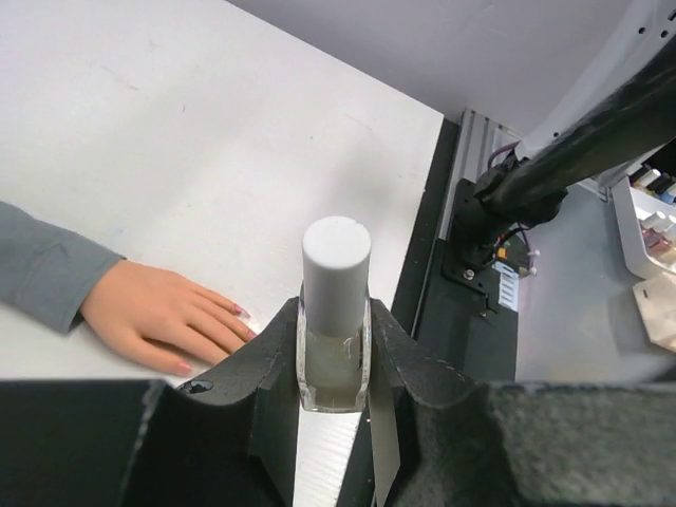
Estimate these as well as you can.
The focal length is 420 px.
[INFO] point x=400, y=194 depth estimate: 59.2 cm
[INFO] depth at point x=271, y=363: 8.9 cm
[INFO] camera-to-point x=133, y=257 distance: 41.5 cm
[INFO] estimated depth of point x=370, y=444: 39.9 cm
